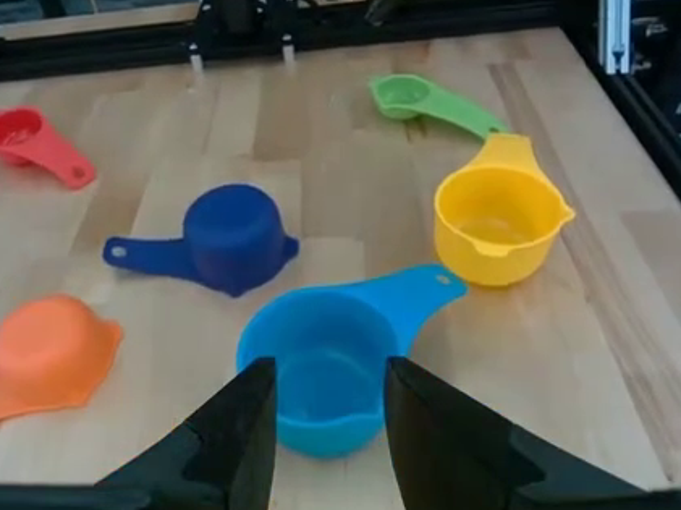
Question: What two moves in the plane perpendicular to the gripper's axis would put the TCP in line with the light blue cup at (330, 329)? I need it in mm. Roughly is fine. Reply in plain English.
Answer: Go 19 millimeters right and 74 millimeters down.

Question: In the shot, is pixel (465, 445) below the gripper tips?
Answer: Yes.

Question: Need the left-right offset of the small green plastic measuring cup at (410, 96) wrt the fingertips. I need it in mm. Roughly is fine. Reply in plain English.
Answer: Looks like 109 millimeters right.

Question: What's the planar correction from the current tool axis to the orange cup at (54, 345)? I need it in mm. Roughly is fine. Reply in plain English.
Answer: Shift 147 millimeters left and 87 millimeters down.

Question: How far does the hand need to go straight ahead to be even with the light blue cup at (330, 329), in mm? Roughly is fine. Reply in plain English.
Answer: Around 186 millimeters forward.

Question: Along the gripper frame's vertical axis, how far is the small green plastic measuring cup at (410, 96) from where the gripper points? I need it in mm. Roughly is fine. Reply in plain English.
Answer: Shift 56 millimeters up.

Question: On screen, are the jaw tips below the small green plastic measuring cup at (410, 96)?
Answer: Yes.

